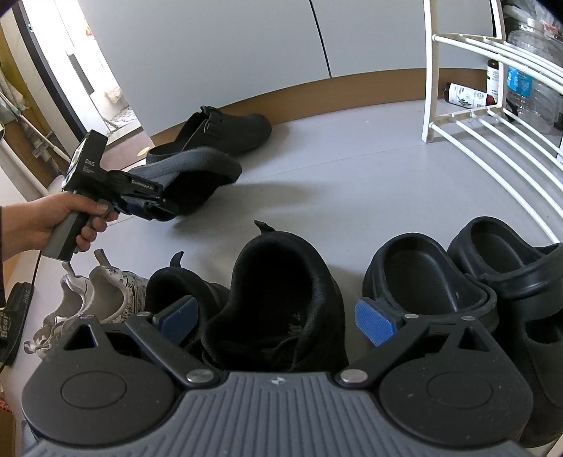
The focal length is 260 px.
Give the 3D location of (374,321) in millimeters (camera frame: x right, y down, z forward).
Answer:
(45, 38, 113)

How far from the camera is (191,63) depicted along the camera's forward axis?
46.7 centimetres

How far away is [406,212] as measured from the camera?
333 millimetres

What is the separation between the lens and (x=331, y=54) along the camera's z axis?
0.46 m

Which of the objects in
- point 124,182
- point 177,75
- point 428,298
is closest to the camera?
point 428,298

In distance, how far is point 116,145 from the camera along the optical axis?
3.526 feet

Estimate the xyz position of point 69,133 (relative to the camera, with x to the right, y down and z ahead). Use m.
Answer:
(-1.141, -0.575, 0.992)

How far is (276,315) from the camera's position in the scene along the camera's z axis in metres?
0.24

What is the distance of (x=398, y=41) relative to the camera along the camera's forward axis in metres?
0.42

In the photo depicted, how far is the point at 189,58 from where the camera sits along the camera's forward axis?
0.46 m

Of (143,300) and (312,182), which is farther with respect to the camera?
(312,182)

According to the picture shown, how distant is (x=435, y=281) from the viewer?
0.22 metres

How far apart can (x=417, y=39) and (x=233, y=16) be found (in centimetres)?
41.6

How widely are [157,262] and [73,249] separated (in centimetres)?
16.1

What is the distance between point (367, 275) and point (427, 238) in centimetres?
7.4

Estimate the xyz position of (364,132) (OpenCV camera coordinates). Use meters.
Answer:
(0.176, -0.219, 0.486)

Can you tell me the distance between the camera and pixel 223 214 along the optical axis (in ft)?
1.45

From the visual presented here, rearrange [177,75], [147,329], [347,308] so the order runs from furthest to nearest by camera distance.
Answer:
[177,75]
[347,308]
[147,329]

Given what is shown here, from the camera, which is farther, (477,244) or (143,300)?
(143,300)

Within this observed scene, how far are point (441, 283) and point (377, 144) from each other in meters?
0.33

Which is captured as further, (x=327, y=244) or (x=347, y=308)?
(x=327, y=244)

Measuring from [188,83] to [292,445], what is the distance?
654 mm

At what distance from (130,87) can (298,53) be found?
413mm
